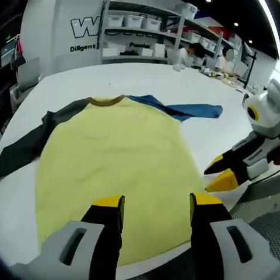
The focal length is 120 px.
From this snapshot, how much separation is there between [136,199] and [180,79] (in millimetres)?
755

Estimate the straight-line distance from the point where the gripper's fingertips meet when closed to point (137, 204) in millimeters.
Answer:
66

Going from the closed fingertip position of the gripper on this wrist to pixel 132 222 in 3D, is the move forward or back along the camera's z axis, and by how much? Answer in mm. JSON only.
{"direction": "forward", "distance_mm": 24}

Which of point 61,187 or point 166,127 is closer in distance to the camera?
point 61,187

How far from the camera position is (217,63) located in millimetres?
1563

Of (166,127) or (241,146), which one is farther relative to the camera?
(166,127)

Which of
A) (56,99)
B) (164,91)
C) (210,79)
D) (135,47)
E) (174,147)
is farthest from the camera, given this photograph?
(135,47)

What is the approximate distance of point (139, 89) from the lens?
1.577ft

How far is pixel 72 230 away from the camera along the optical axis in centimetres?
4.9

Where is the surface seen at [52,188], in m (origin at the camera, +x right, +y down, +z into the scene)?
(-0.156, 0.084, 0.166)

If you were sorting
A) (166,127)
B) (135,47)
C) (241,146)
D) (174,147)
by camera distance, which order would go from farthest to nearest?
(135,47)
(166,127)
(174,147)
(241,146)

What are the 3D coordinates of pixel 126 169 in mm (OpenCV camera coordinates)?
(-24, 51, 211)

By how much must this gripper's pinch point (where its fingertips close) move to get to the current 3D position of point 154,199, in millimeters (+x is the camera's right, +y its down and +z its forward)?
(11, 42, 52)

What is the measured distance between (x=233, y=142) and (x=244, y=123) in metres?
0.219

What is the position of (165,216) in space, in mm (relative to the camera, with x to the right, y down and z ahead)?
(35, 114, 156)

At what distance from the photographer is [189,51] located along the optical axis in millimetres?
1324

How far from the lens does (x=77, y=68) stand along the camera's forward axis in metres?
0.821

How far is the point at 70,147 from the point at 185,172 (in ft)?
0.779

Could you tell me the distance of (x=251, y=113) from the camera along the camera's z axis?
0.127 metres

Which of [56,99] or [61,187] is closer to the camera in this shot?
[61,187]

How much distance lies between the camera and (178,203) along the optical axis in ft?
0.559

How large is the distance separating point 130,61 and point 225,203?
9.332 feet

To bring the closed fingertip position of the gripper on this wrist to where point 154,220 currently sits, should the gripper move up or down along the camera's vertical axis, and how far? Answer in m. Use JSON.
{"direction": "down", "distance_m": 0.066}

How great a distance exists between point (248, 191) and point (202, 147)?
0.161 m

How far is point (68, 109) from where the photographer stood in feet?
1.061

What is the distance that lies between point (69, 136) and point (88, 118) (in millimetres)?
77

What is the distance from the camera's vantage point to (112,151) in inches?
9.35
